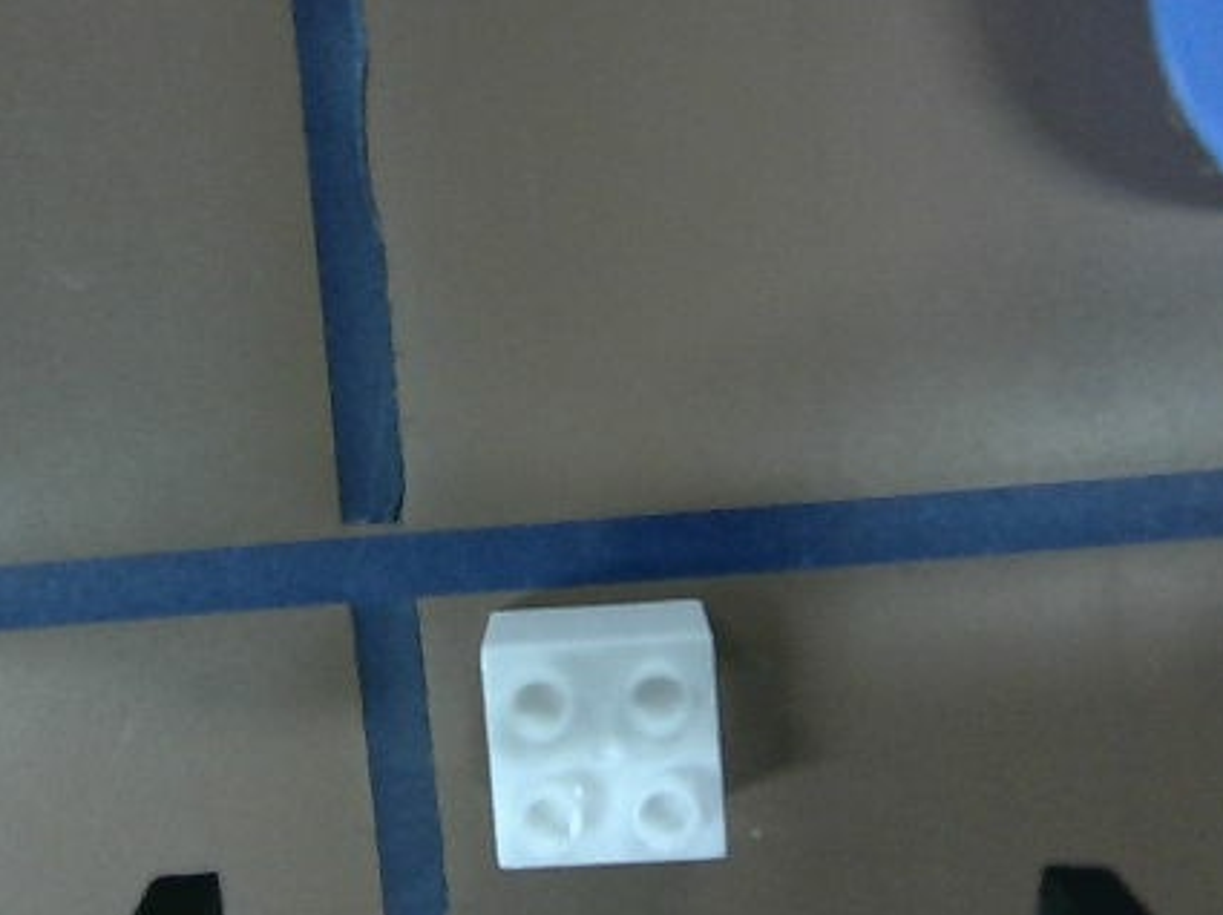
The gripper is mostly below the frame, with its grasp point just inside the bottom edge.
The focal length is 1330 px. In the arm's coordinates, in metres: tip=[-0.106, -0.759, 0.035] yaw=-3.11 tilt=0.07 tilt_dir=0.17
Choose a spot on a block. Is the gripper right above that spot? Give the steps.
Block: at (599, 694)
Where the gripper would land: (636, 814)
Error right in the picture ~ -0.005 m
Error up in the picture ~ 0.016 m
Picture right, in the arm's axes = (cos(yaw), sin(yaw)) = (cos(-3.11), sin(-3.11)) = (-1.000, -0.032)
Picture up, in the arm's axes = (-sin(yaw), cos(yaw)) = (0.032, -1.000)
Move = error right * picture right + error up * picture up = -0.005 * (-1.000, -0.032) + 0.016 * (0.032, -1.000) = (0.006, -0.016) m
Target = tip + move = (-0.106, -0.759) + (0.006, -0.016) = (-0.100, -0.775) m
Distance to move = sqrt(0.006**2 + (-0.016)**2) = 0.017 m
Lined up (within 0.02 m)? 0.017 < 0.02, so yes
